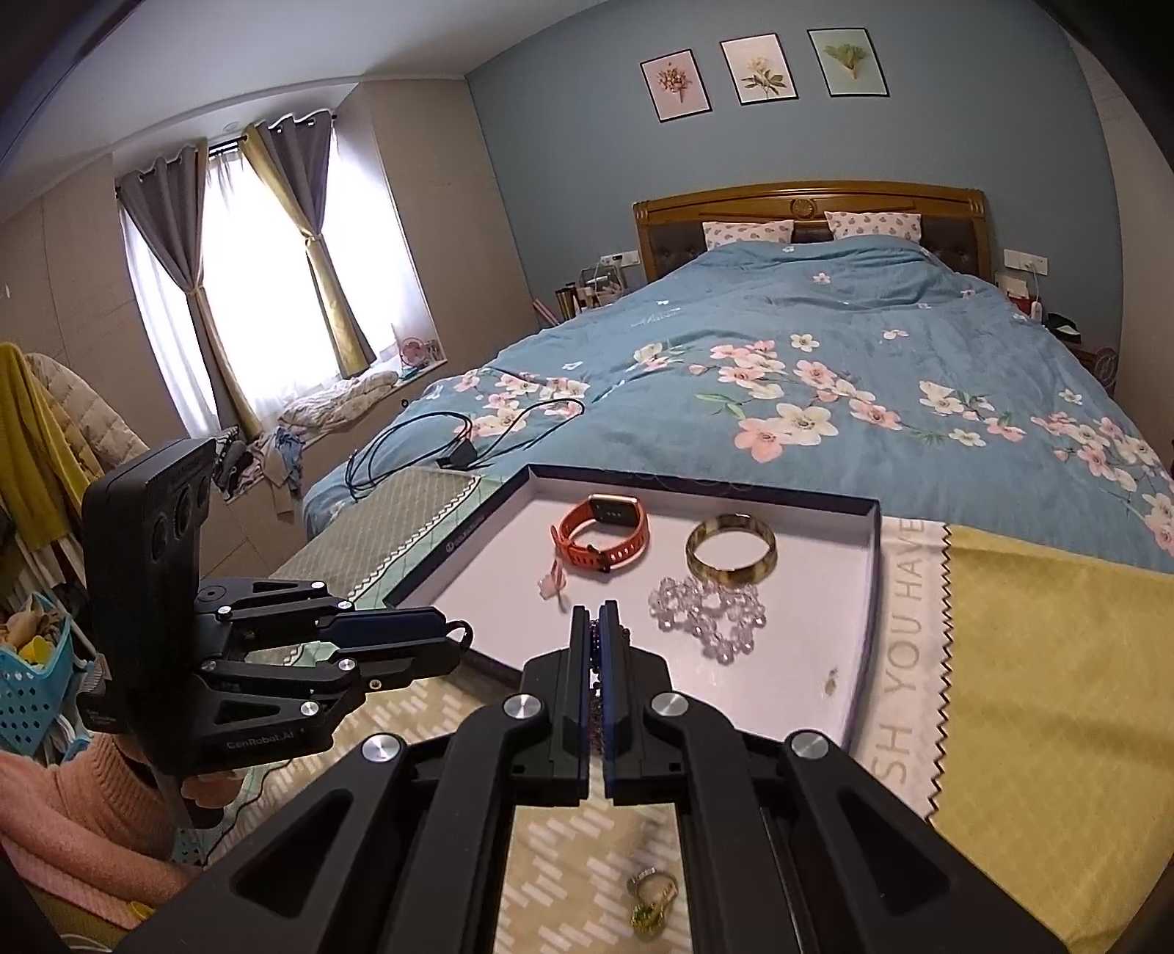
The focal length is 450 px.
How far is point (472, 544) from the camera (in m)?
0.362
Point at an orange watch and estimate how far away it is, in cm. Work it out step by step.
Position in the image: (617, 511)
Edge pixels: (564, 558), (643, 506)
Apparent size = sqrt((643 - 564)**2 + (558 - 506)**2) = 95 px
True size ~ 6.9 cm
Distance from the camera = focal length * true size / apparent size = 450 * 6.9 / 95 = 32.7 cm
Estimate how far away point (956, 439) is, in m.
0.457
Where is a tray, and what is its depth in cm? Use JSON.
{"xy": [805, 671], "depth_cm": 20.8}
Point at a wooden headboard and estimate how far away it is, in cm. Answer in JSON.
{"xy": [670, 233], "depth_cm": 198.1}
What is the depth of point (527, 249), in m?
2.627
